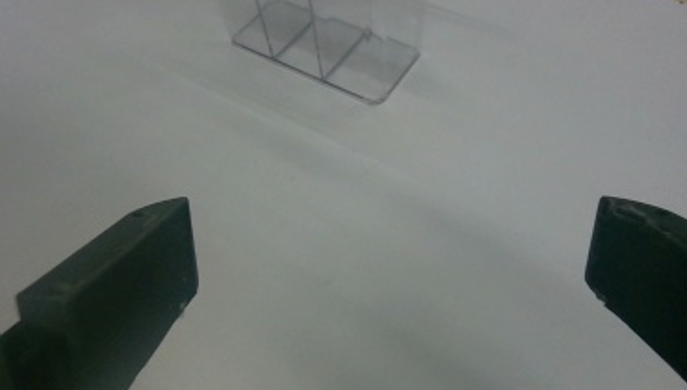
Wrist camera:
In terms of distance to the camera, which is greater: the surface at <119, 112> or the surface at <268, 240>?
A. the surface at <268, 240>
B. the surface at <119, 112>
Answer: B. the surface at <119, 112>
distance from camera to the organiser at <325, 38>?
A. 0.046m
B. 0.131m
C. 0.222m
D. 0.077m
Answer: C. 0.222m
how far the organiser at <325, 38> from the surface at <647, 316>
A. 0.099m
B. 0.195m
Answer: B. 0.195m
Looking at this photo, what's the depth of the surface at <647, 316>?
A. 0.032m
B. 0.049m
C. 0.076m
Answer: C. 0.076m
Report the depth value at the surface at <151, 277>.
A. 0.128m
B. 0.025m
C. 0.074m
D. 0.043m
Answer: C. 0.074m
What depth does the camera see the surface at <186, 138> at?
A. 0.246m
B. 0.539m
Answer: A. 0.246m
